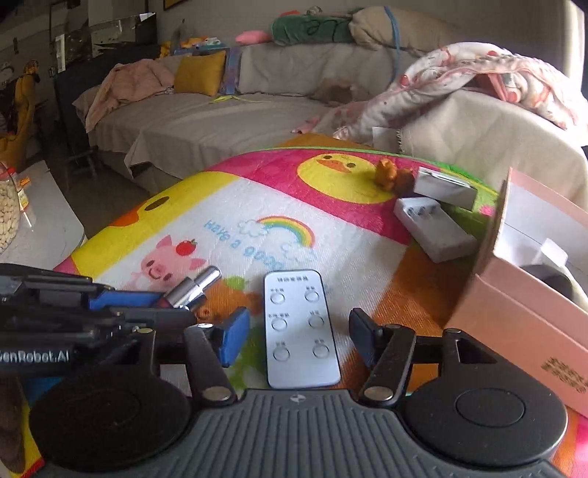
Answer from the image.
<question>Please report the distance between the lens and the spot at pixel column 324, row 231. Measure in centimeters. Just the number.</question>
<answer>23.4</answer>
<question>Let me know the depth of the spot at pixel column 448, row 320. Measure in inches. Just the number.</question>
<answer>6.5</answer>
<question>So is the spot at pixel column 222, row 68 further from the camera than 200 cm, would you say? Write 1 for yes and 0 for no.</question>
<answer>0</answer>
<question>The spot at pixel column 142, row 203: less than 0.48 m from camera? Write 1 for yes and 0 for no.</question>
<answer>1</answer>
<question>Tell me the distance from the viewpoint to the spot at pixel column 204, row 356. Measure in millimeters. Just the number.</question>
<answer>71</answer>
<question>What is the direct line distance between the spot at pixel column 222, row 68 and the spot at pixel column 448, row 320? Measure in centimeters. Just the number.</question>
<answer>152.4</answer>
